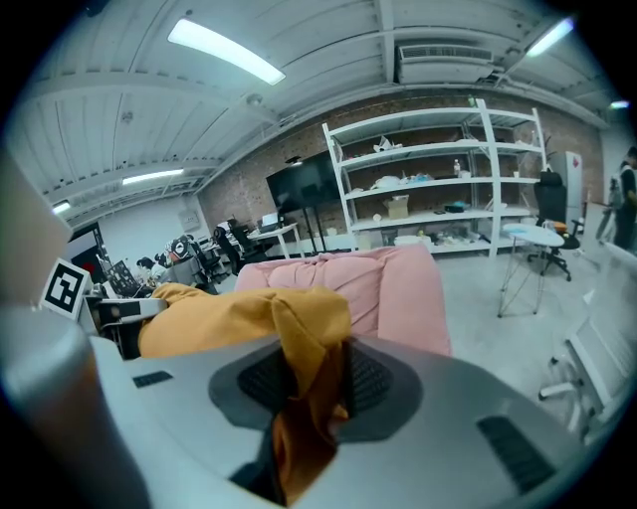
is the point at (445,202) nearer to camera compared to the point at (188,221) yep
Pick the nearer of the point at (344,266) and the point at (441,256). the point at (344,266)
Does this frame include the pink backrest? yep
